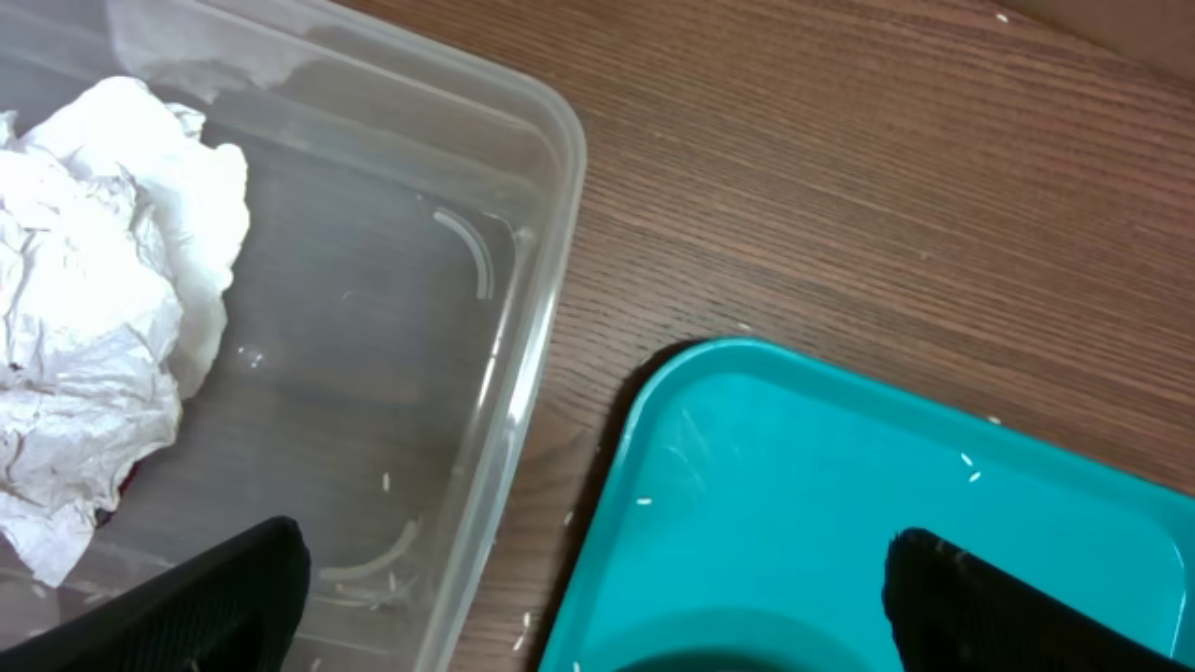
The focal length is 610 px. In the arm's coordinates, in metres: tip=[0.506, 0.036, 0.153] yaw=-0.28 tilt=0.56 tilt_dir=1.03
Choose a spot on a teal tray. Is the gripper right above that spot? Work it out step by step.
Teal tray: pixel (787, 460)
Spot straight below the gripper: (534, 451)
Gap right in the image ≈ 0.108 m
Gap up in the image ≈ -0.004 m
Image right, in the arm's axes = (cos(yaw), sin(yaw)) = (cos(-0.28), sin(-0.28)) = (0.961, -0.276)
Image up, in the arm's axes = (-sin(yaw), cos(yaw)) = (0.276, 0.961)
Move = gap right · image right + gap up · image up = 0.108 · (0.961, -0.276) + (-0.004) · (0.276, 0.961) = (0.103, -0.034) m
Goal = tip + move = (0.506, 0.036) + (0.103, -0.034) = (0.609, 0.002) m
Distance to move = √(0.103² + (-0.034)²) = 0.108 m
Lined up (within 0.02 m)? 0.108 ≥ 0.02, so no
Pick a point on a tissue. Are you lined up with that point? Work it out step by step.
Tissue: pixel (122, 196)
Spot straight below the gripper: (534, 451)
Gap right in the image ≈ -0.128 m
Gap up in the image ≈ 0.081 m
Image right, in the arm's axes = (cos(yaw), sin(yaw)) = (cos(-0.28), sin(-0.28)) = (0.961, -0.276)
Image up, in the arm's axes = (-sin(yaw), cos(yaw)) = (0.276, 0.961)
Move = gap right · image right + gap up · image up = -0.128 · (0.961, -0.276) + 0.081 · (0.276, 0.961) = (-0.101, 0.113) m
Goal = tip + move = (0.506, 0.036) + (-0.101, 0.113) = (0.405, 0.149) m
Distance to move = √((-0.101)² + 0.113²) = 0.152 m
Lined up (within 0.02 m)? 0.152 ≥ 0.02, so no
